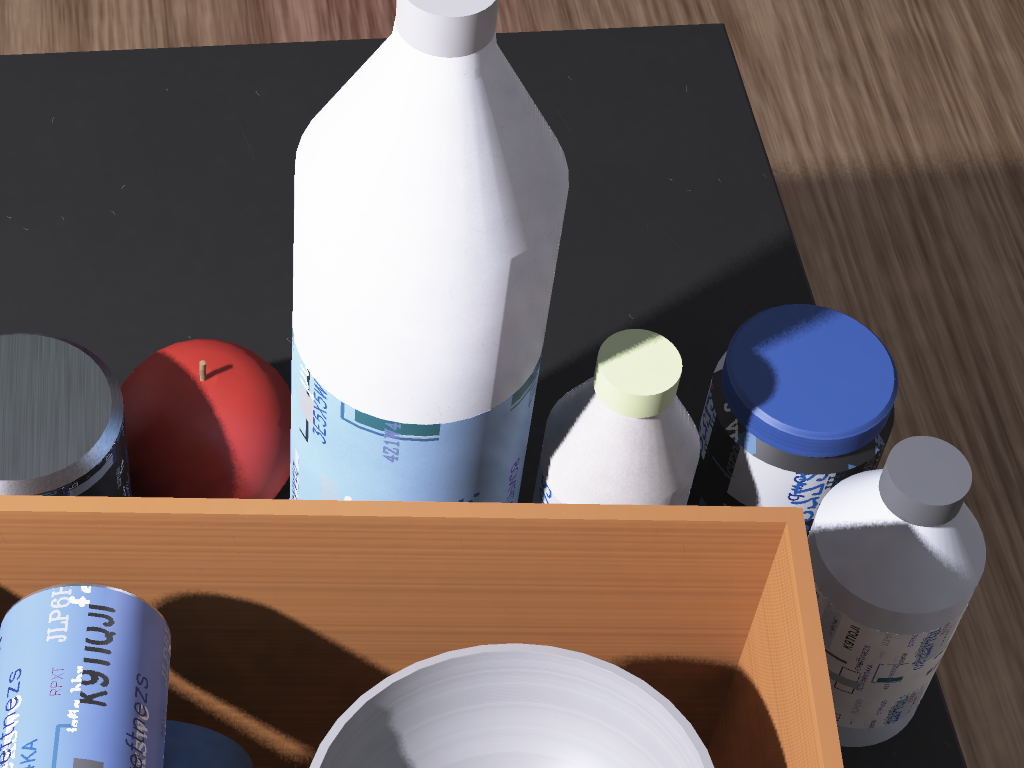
**Question:** The bottle located at x=423, y=268 vs the jar located at x=794, y=410: is the first one farther from the camera?
A: Yes
B: No
**Answer:** B

**Question:** Tell me the distance between the bottle located at x=423, y=268 and the jar located at x=794, y=410.
A: 11.9 cm
B: 7.2 cm
C: 19.6 cm
**Answer:** C

**Question:** Say which is nearer to the lens: the spot at x=295, y=404 or the spot at x=946, y=398.
A: the spot at x=295, y=404
B: the spot at x=946, y=398
**Answer:** A

**Question:** Guess how far the spot at x=794, y=702 is from the lens.
A: 138.3 cm
B: 66.0 cm
**Answer:** B

**Question:** Measure the straight-line distance from the spot at x=726, y=620 to the spot at x=776, y=639.
A: 3.7 cm
B: 6.9 cm
C: 12.8 cm
D: 23.5 cm
**Answer:** A

**Question:** Can you estimate how far the spot at x=946, y=398 is from the spot at x=145, y=758?
A: 126.9 cm
B: 74.2 cm
**Answer:** A

